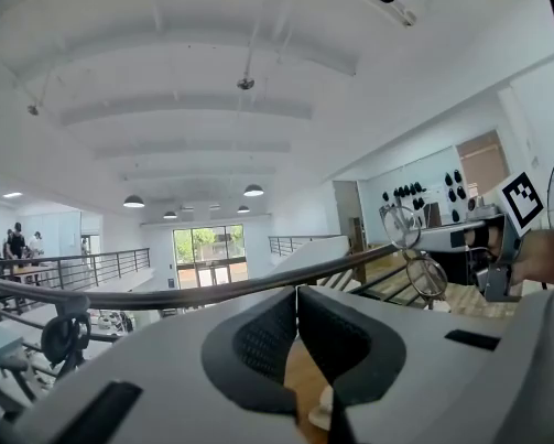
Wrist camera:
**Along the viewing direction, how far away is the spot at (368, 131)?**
205 cm.

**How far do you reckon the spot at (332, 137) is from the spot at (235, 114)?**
204 cm.

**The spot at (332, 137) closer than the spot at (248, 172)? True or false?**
True.

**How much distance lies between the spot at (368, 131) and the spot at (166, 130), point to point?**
409 cm.

